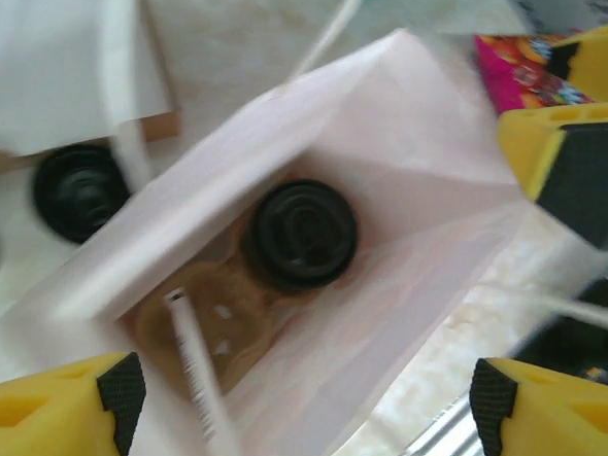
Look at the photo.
Of the point at (83, 385) and the point at (479, 69), the shallower in depth is the point at (83, 385).
The z-distance from the camera to the point at (92, 446) is 7.5 centimeters.
Given the point at (290, 252) and the white paper bag at (425, 182), the farther one from the lens is the point at (290, 252).
